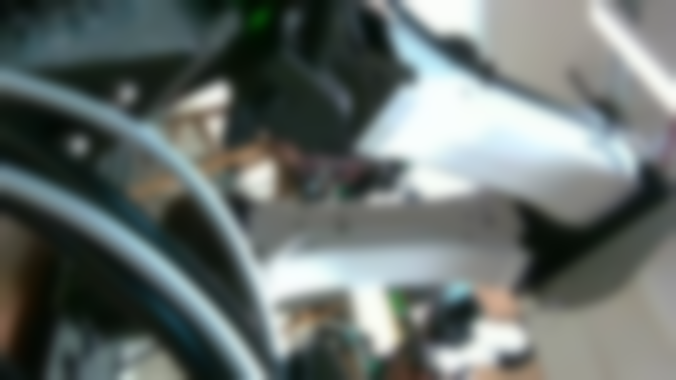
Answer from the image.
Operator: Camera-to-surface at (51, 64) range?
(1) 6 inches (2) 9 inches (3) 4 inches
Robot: 3
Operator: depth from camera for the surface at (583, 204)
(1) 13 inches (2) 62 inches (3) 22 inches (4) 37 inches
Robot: 1
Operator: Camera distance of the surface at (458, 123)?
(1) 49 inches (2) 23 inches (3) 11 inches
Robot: 3
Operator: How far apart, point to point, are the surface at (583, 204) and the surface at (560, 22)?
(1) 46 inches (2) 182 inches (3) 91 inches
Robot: 2
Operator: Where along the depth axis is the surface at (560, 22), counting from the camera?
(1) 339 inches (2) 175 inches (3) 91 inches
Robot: 2
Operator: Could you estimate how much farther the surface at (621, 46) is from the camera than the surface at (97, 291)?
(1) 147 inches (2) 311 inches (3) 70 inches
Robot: 1
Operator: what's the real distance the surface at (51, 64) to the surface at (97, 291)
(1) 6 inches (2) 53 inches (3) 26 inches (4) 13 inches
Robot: 4
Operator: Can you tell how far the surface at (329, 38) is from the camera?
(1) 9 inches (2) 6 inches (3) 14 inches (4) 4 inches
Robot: 1
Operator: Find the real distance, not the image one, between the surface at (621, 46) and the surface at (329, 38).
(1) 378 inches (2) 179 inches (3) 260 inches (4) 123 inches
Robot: 2
